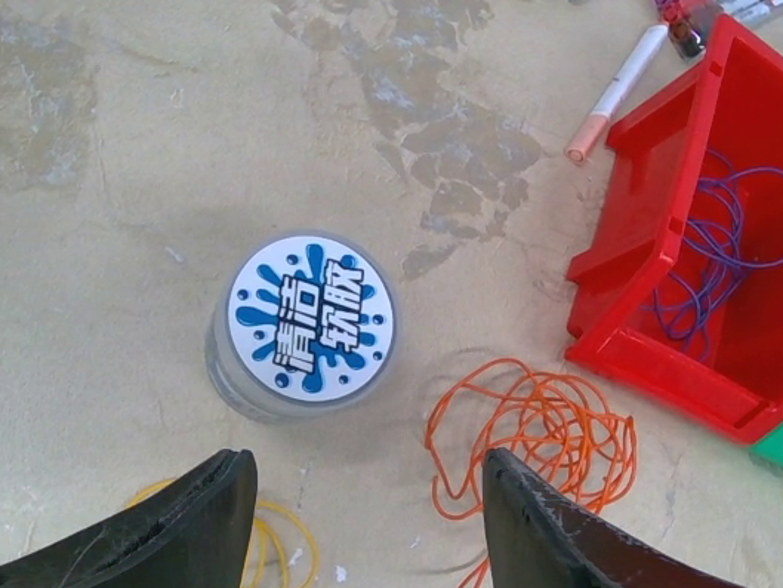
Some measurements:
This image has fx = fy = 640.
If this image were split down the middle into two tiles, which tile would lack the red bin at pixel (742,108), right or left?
Left.
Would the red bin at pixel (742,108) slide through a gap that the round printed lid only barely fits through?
No.
